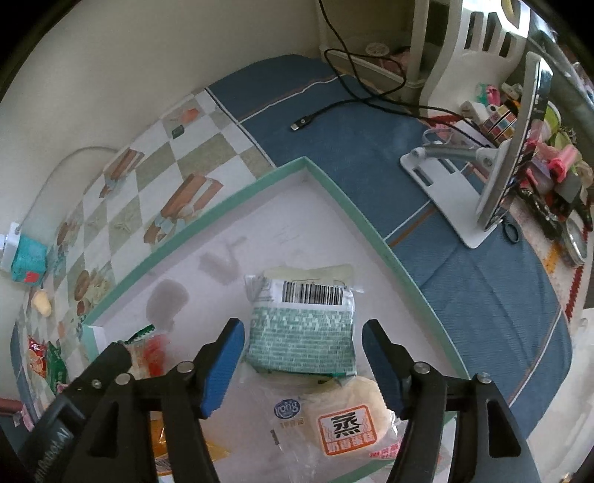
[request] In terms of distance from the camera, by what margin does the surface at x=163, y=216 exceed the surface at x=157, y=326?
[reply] Approx. 1.4 inches
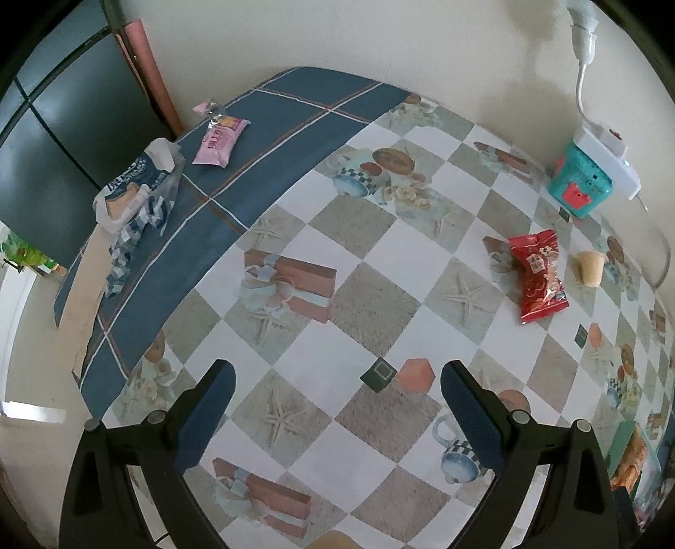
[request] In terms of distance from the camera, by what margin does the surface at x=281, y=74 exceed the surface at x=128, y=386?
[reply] Approx. 7.8 inches
